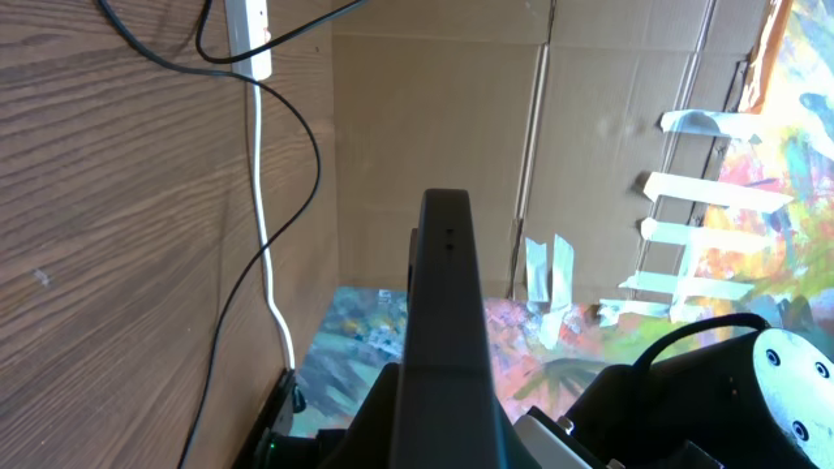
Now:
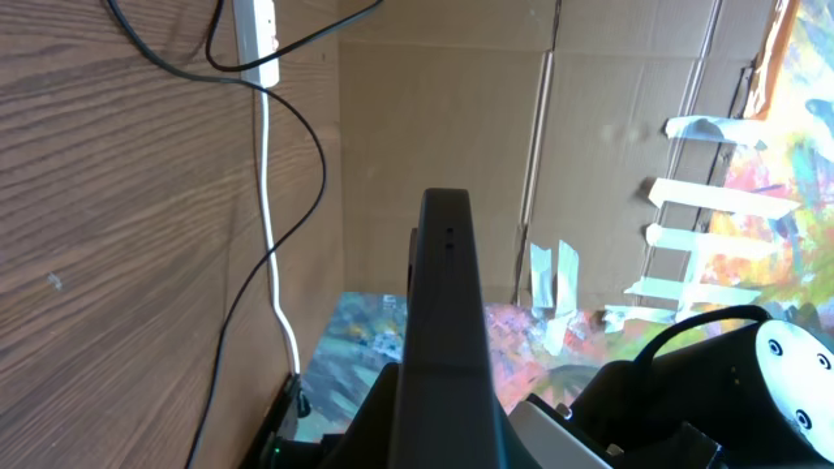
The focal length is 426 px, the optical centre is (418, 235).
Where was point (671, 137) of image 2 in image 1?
[666, 131]
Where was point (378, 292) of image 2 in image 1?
[374, 287]
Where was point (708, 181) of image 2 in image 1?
[702, 175]
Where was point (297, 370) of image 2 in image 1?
[292, 365]
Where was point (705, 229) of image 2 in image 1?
[700, 223]
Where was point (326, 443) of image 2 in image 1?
[322, 439]
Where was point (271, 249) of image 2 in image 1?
[265, 244]
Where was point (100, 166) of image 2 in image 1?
[88, 159]
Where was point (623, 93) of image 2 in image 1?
[618, 86]
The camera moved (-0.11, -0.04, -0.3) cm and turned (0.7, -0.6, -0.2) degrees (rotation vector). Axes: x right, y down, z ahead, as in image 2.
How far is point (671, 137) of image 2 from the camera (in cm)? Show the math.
In image 1: (666, 131)
Lens distortion: small
Corrected for the turn = (666, 131) rotated by (-0.7, 0.6, 0.2) degrees = (672, 137)
Parallax in x = 672 - 671 = 1 px, too small to triangulate
Estimated depth ~ 91.8 cm
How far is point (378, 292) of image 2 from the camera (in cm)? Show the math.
In image 1: (374, 287)
Lens distortion: small
Corrected for the turn = (374, 287) rotated by (-0.7, 0.6, 0.2) degrees = (378, 292)
Parallax in x = 378 - 378 = 0 px, too small to triangulate
Estimated depth ~ 110.0 cm
